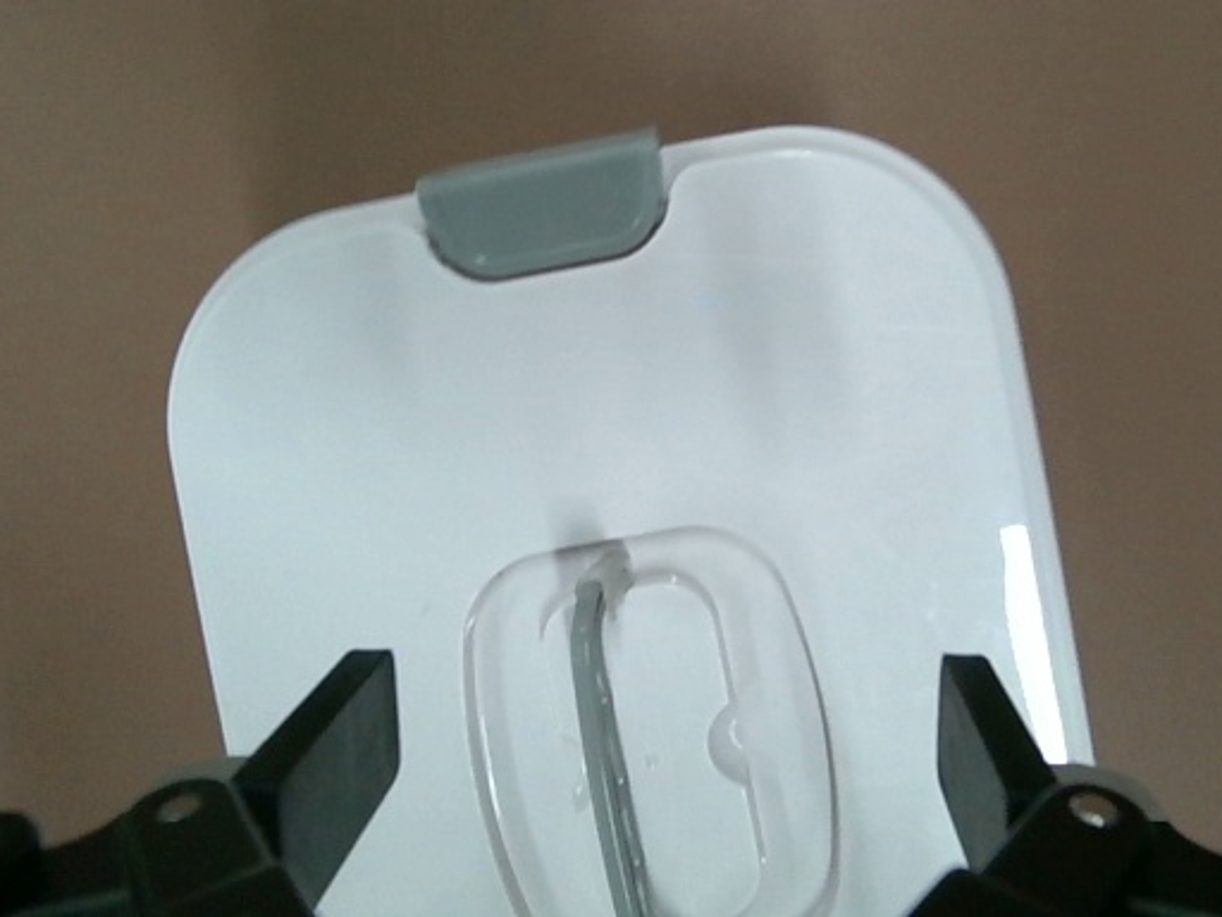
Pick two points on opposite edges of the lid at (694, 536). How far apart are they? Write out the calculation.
Physical size: about 23.1 cm
Endpoints: (205, 627), (1041, 473)
Size in pixels = sqrt((1041 - 205)^2 + (627 - 473)^2) = 850 px
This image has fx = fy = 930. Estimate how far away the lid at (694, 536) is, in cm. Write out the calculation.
Depth = focal length * physical size / size in pixels = 930 * 23.1 / 850 = 25.3 cm
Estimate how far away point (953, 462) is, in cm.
24.5
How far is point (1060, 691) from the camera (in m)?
0.248
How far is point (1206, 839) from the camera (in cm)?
40.3
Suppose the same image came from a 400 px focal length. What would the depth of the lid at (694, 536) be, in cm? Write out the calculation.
Depth = focal length * physical size / size in pixels = 400 * 23.1 / 850 = 10.9 cm
